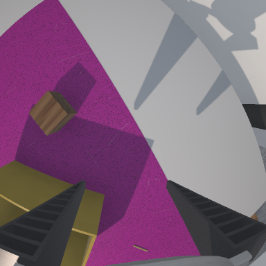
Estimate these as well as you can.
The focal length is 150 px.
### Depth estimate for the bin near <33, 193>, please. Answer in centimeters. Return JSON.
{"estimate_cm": 14.8}

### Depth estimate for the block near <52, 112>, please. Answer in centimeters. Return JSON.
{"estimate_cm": 15.2}

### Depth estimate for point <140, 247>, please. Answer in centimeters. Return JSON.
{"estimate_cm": 23.9}

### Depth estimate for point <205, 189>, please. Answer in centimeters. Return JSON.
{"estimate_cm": 22.6}

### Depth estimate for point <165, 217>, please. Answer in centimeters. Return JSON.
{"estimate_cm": 22.9}

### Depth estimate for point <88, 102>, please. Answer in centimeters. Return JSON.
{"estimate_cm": 18.9}

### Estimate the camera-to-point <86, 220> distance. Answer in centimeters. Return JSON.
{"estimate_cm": 14.7}

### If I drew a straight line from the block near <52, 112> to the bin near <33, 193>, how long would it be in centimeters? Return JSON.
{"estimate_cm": 10.5}

